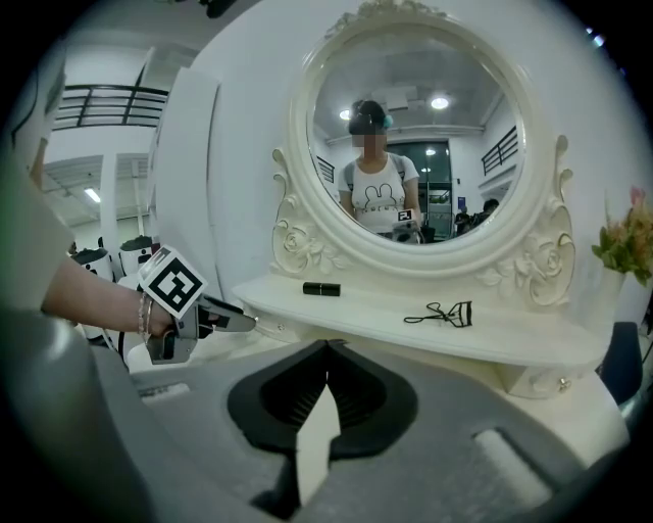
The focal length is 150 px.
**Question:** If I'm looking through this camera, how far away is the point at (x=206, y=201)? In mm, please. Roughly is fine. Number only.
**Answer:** 612

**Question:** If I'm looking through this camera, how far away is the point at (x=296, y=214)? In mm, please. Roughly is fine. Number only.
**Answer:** 341

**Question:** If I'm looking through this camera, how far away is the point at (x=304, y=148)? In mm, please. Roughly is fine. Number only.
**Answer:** 295

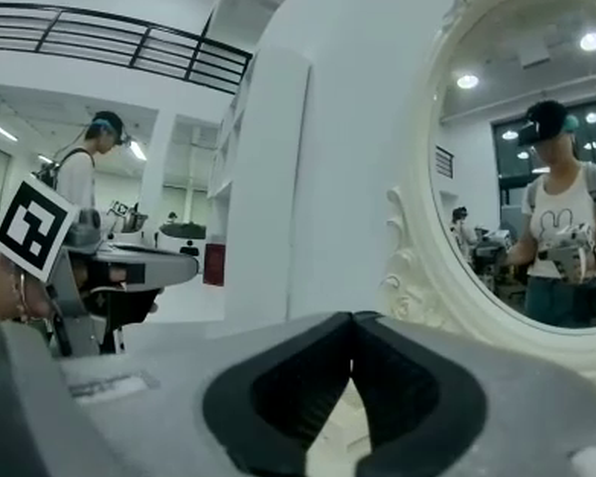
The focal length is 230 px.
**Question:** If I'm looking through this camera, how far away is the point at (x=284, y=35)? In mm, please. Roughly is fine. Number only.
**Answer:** 1486

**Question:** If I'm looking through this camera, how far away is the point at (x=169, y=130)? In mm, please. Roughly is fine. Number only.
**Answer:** 2514

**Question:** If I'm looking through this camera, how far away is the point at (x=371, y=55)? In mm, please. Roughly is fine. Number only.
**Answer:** 538

